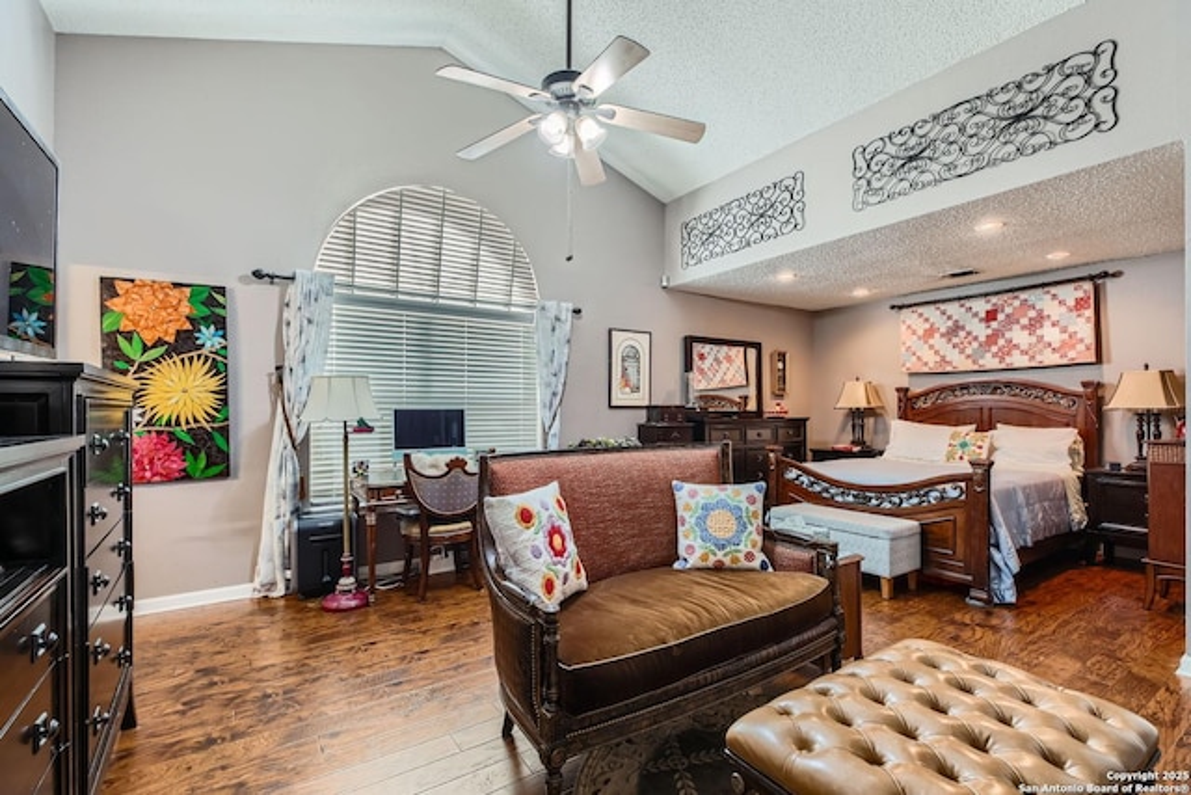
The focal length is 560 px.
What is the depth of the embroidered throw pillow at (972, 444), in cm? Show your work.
Edge pixels: (946, 448), (992, 448)
Physical size ≈ 39.9 cm
Size in the image = 992 - 946 = 46 px
Distance = focal length * physical size / size in the image = 560 * 39.9 / 46 = 485.7 cm
